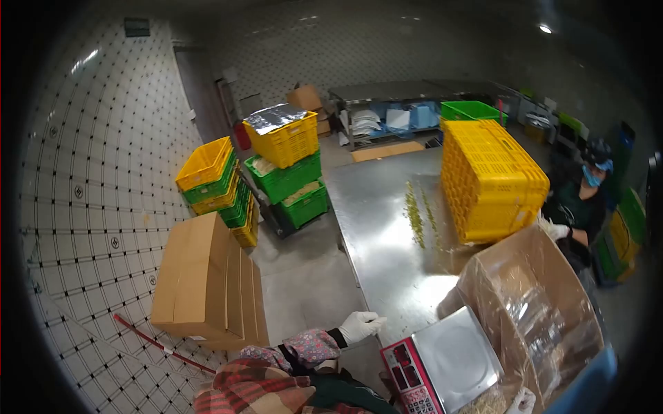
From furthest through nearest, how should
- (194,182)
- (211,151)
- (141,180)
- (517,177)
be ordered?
(211,151)
(194,182)
(141,180)
(517,177)

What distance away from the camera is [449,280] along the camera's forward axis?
0.72m

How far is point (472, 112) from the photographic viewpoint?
5.110ft

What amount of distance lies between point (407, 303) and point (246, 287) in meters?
1.12

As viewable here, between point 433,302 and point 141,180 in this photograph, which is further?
point 141,180

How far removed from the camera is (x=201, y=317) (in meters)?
0.68

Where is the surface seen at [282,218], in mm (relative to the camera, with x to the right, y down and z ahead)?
(-496, 121, 1801)

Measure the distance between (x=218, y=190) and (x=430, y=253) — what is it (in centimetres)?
151.0

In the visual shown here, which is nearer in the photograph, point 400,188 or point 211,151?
point 400,188

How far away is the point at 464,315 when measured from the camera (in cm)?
49.9

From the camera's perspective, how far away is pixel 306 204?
5.841 ft

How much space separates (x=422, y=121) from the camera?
3.20m

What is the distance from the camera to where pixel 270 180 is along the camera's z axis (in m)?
1.51

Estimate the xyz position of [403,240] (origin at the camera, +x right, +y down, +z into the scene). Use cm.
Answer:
(27.6, 15.6, 88.1)

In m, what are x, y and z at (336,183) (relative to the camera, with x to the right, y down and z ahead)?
(-0.017, -0.121, 1.216)

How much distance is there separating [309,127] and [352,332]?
1.35 m

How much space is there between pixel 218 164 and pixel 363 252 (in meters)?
1.27

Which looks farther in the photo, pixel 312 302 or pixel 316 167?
pixel 316 167

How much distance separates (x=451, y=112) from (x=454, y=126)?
806 millimetres

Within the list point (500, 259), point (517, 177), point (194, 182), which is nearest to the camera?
point (517, 177)

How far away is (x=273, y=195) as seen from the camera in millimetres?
1653

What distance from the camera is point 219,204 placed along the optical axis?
1497mm

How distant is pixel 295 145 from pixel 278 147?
0.14m
